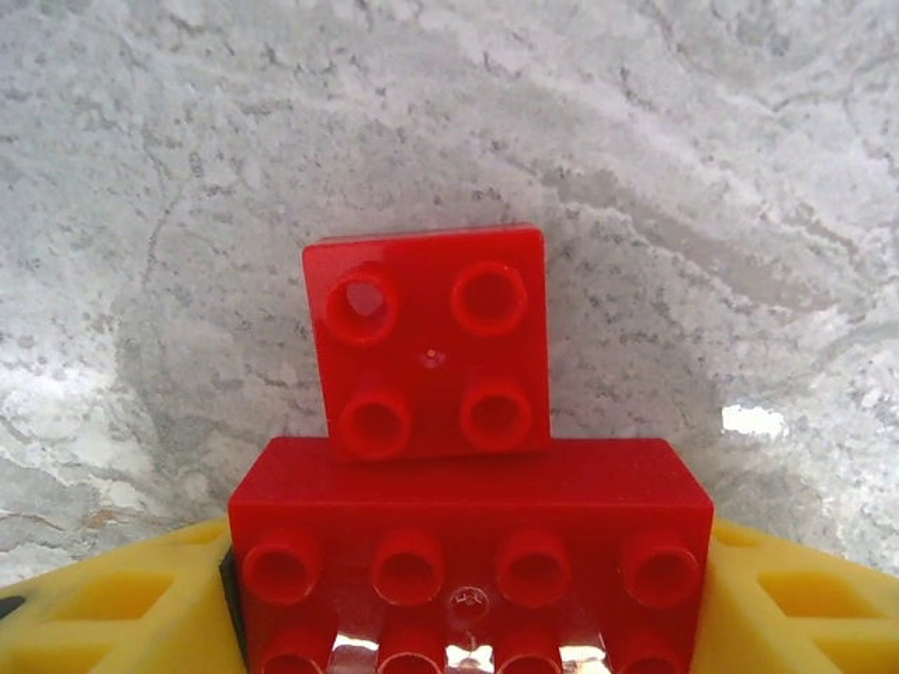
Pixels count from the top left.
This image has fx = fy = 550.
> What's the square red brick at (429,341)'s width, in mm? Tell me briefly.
31 millimeters or so.
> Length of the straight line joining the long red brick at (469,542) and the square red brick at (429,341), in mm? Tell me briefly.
About 27 millimeters apart.
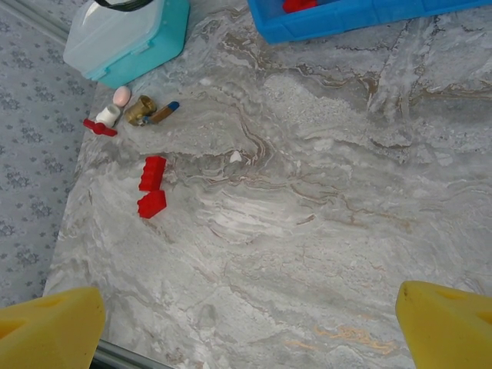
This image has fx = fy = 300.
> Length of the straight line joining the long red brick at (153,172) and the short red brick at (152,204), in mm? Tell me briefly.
About 56 millimeters apart.
